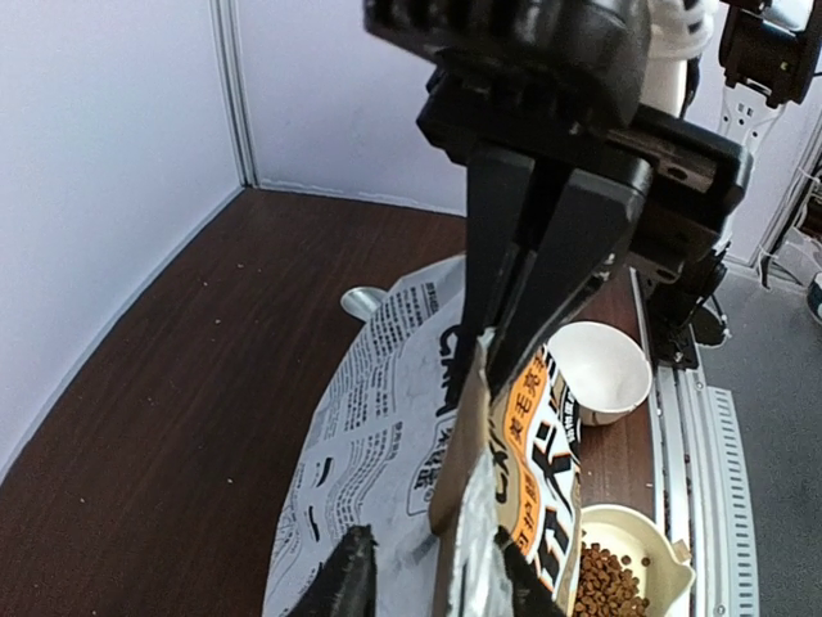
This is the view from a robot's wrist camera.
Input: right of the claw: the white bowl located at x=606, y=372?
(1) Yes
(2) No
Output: (1)
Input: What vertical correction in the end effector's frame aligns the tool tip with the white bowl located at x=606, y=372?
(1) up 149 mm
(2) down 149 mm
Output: (2)
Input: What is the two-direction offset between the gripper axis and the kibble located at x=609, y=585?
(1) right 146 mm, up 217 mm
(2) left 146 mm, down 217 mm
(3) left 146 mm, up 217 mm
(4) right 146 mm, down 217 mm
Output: (4)
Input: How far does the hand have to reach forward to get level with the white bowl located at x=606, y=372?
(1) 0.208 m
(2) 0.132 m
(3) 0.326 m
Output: (3)
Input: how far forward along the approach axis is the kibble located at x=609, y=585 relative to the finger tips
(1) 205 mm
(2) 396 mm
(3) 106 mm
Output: (3)
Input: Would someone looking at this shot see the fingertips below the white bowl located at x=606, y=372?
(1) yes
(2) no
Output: (1)
